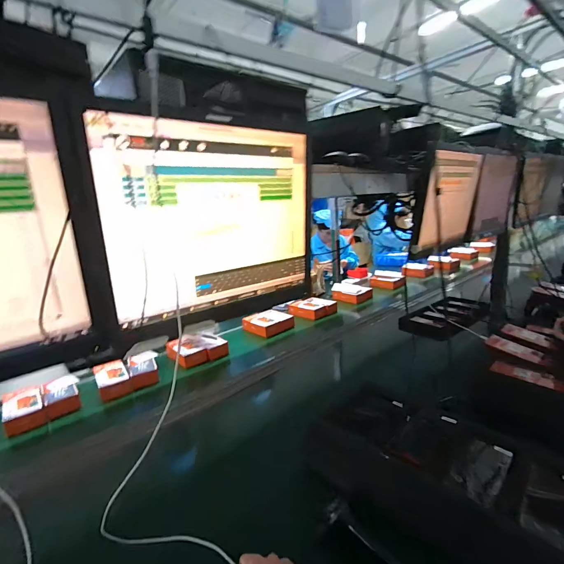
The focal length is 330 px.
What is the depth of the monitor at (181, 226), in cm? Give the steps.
Opposite edges: (131, 113), (131, 345)
Real size: about 36.5 cm
Size in the image = 345 - 113 = 232 px
Depth = focal length * real size / size in the image = 330 * 36.5 / 232 = 51.9 cm
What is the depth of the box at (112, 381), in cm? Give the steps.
Opposite edges: (107, 362), (118, 399)
Real size: about 14.9 cm
Size in the image = sqrt((118 - 107)^2 + (399 - 362)^2) = 39 px
Depth = focal length * real size / size in the image = 330 * 14.9 / 39 = 126.1 cm
